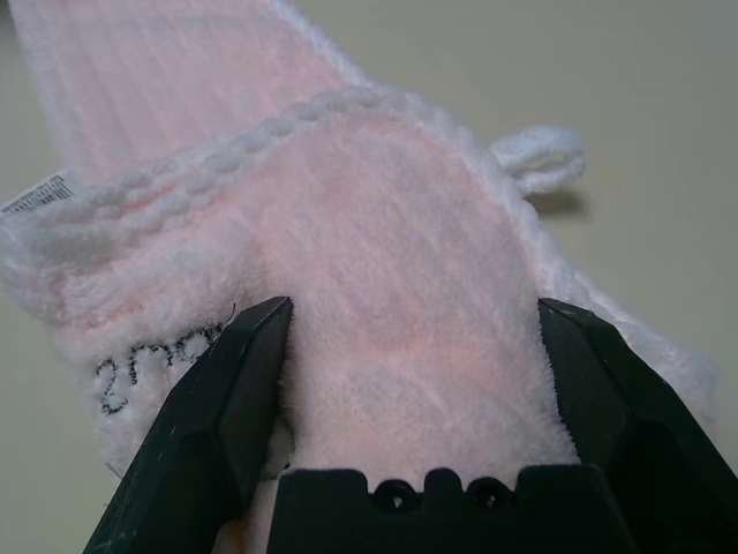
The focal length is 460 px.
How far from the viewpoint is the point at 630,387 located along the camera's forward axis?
8.2 centimetres

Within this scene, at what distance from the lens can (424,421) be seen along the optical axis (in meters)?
0.10

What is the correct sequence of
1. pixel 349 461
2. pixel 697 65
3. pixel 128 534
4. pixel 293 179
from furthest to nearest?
pixel 697 65 > pixel 293 179 > pixel 349 461 > pixel 128 534

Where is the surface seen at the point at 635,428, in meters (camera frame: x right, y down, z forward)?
(0.047, 0.025, 0.077)

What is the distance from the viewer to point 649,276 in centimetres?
14.0

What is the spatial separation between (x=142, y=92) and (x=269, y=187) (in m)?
0.09

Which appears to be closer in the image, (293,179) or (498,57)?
(293,179)

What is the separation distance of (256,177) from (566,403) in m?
0.10

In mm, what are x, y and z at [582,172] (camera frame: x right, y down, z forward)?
(77, -37, 157)

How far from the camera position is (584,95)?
185 mm

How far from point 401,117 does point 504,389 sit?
0.09m

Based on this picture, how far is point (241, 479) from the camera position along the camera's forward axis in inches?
3.37

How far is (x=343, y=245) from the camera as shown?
5.02 inches

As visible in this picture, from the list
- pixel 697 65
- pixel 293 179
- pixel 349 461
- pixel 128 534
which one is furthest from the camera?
pixel 697 65

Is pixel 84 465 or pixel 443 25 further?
pixel 443 25

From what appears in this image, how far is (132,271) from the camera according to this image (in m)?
0.12

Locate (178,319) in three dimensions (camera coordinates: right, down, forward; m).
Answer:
(-0.047, 0.010, 0.115)

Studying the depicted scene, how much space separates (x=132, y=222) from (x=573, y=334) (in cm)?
11.8

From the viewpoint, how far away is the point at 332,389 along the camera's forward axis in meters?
0.11

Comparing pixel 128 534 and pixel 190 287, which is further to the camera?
pixel 190 287

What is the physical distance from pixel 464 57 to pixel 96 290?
0.579ft

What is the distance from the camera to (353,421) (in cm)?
10.5

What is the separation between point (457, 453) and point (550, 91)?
0.16 m
